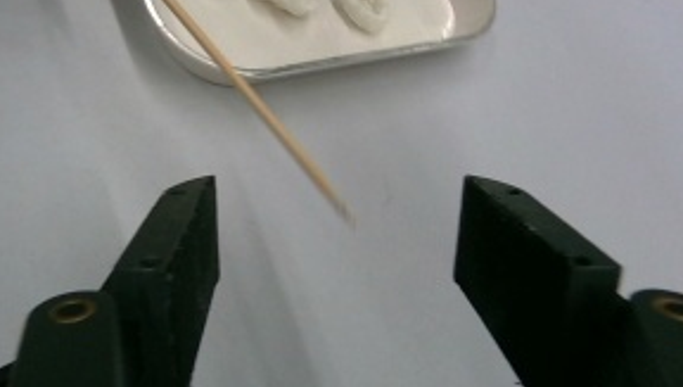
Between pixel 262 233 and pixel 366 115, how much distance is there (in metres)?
0.065

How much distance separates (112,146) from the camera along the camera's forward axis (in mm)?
147

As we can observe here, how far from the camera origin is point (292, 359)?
0.150m

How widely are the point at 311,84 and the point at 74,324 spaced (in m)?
0.142

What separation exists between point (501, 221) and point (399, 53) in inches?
4.49

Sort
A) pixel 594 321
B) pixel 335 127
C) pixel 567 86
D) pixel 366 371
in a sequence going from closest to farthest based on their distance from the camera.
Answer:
pixel 594 321
pixel 366 371
pixel 335 127
pixel 567 86

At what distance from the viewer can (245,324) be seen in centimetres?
14.7

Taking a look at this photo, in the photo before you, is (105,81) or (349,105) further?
(349,105)

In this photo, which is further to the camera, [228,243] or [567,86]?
[567,86]

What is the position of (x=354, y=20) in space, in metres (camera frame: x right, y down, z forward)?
(0.005, -0.068, 0.202)

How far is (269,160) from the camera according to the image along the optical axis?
169 mm

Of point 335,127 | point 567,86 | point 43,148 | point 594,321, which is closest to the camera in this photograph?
point 594,321

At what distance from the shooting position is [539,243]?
0.078m

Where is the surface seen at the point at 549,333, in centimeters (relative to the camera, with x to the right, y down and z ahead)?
(2.9, 2.0, 7.7)

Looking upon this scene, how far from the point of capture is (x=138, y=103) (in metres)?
0.155

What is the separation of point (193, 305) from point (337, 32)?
14.5 cm

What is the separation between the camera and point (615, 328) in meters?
0.072

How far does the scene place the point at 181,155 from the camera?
156 mm

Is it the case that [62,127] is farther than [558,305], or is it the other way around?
[62,127]

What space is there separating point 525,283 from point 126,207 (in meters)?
0.108

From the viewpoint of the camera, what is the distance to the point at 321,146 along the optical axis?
18.1 centimetres

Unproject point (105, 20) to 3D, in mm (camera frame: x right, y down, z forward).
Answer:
(-77, -57, 160)

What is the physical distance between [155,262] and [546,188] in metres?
0.192
